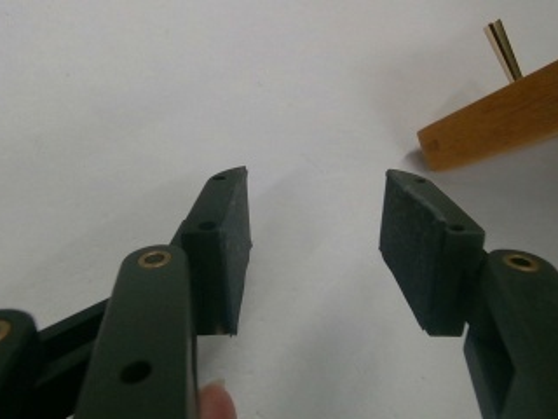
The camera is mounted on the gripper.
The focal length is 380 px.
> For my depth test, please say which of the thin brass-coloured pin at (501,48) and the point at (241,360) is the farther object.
the thin brass-coloured pin at (501,48)
